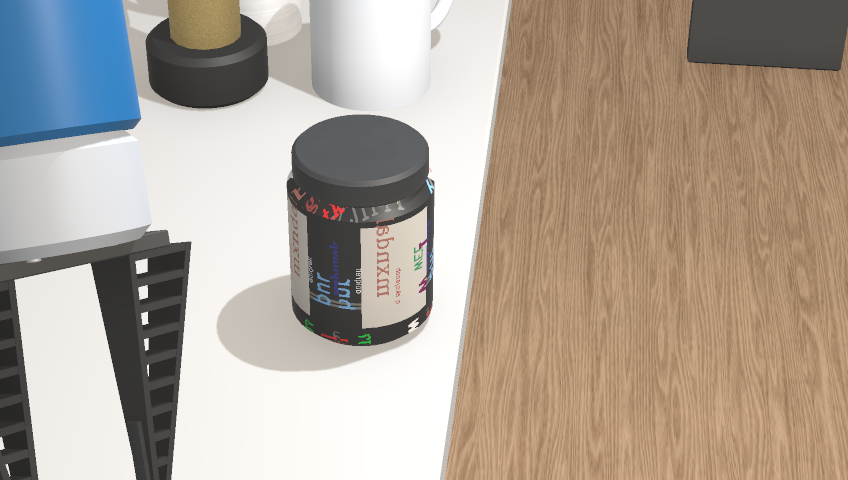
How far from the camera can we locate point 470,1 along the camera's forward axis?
1.158 metres

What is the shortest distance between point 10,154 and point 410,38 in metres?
0.511

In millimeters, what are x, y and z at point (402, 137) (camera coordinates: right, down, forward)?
(-11, -50, 808)

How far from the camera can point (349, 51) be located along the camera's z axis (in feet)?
3.303

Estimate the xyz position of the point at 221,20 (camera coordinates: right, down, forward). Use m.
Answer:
(-0.124, -0.135, 1.012)

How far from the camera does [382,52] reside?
3.301 ft

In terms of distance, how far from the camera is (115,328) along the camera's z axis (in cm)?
58.4

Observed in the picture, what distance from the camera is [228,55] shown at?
101.3 centimetres

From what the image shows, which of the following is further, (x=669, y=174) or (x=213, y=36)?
(x=669, y=174)

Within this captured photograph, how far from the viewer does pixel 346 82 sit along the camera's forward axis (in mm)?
1020

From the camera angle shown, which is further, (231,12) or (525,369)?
(525,369)

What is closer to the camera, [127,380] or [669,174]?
[127,380]

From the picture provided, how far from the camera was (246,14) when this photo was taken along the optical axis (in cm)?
108.3

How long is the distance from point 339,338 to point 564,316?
3.492ft

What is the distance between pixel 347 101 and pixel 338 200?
10.12 inches

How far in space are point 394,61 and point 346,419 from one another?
30.1cm

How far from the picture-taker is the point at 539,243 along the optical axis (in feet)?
6.522
